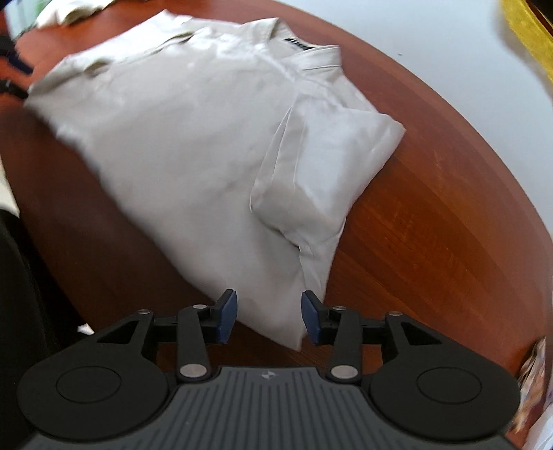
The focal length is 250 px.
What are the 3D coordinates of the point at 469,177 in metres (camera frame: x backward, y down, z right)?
(-0.306, -0.101, 0.347)

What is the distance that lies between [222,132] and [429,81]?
1.755ft

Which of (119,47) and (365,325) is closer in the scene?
(365,325)

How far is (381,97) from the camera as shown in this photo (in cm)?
31.3

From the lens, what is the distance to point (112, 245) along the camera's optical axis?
0.195 metres

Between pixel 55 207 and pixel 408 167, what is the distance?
417 millimetres

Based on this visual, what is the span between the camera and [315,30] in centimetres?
36.5

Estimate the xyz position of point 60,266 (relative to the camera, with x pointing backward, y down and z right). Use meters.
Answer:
(-0.175, 0.027, -0.192)

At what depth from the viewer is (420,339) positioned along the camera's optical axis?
0.228ft

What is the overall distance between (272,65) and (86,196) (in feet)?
0.891

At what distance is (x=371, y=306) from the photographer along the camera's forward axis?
0.206 meters

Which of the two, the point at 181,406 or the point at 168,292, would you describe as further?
the point at 168,292

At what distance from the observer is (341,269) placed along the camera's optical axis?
213 mm

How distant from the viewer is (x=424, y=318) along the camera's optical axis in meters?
0.213

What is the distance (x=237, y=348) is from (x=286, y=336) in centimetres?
4.7

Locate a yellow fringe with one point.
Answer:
(528, 31)

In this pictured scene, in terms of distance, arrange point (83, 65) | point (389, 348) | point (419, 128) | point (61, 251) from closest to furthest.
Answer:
point (389, 348)
point (61, 251)
point (83, 65)
point (419, 128)

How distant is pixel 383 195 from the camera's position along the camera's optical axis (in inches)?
9.70
